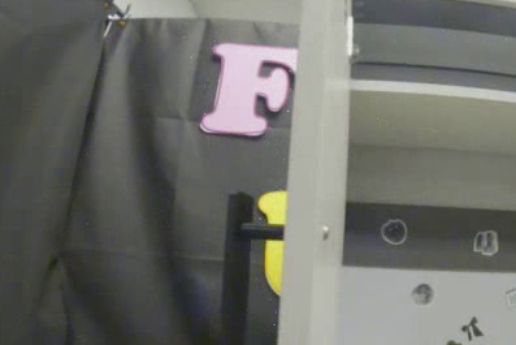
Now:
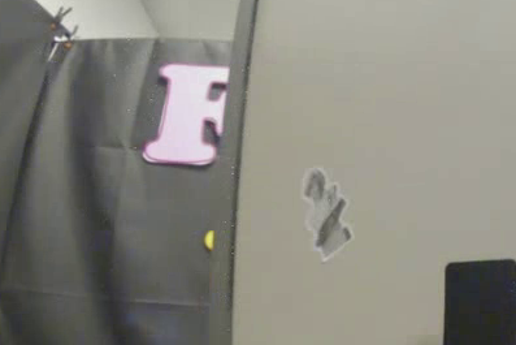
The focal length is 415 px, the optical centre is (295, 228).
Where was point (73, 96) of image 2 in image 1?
[131, 71]
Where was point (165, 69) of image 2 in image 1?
[218, 48]
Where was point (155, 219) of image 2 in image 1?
[212, 183]
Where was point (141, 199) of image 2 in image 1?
[198, 166]
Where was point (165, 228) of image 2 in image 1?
[222, 192]
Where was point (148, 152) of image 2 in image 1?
[205, 124]
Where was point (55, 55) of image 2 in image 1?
[110, 32]
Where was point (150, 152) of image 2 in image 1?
[206, 124]
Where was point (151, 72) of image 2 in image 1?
[204, 50]
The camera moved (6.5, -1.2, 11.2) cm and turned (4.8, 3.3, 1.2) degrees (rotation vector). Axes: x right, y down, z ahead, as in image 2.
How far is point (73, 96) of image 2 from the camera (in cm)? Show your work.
Match in image 1: (131, 71)
Lens distortion: too large to triangulate
Depth ≈ 106.6 cm
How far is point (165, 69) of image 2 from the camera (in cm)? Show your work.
Match in image 1: (218, 48)
Lens distortion: too large to triangulate
Depth ≈ 113.8 cm
